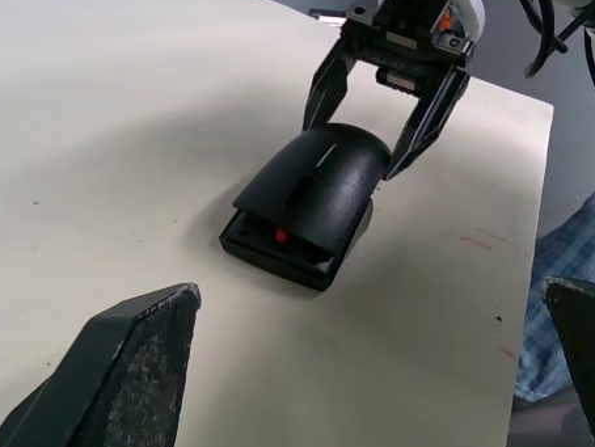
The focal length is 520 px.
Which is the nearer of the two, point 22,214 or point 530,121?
point 22,214

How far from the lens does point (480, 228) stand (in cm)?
32.4

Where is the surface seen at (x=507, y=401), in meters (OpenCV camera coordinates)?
(0.086, 0.073, 0.202)

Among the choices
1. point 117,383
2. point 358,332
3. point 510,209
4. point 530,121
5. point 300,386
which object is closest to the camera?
point 117,383

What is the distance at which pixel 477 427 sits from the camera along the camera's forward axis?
18.6cm

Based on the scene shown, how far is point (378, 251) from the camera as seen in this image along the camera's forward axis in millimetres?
278

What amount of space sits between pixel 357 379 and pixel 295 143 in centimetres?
13.8

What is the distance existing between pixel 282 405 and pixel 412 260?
0.422 feet

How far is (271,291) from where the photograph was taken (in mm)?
230

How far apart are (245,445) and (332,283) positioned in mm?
97

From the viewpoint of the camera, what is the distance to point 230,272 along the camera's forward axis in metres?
0.24

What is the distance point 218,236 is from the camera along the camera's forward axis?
257 millimetres

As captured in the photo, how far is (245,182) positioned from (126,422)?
247 mm

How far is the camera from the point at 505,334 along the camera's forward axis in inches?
9.36

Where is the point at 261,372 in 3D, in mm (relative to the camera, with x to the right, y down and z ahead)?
(-13, 55, 188)

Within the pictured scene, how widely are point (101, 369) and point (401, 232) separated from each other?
9.83 inches

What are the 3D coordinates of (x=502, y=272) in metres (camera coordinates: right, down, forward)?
(0.118, 0.027, 0.286)

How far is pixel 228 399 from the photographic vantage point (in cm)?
17.4

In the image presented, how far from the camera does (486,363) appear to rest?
0.714 ft

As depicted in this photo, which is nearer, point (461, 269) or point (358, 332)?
point (358, 332)

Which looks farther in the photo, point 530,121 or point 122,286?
point 530,121

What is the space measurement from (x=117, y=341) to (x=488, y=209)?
12.79 inches

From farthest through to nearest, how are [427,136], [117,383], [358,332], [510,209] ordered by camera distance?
1. [510,209]
2. [427,136]
3. [358,332]
4. [117,383]
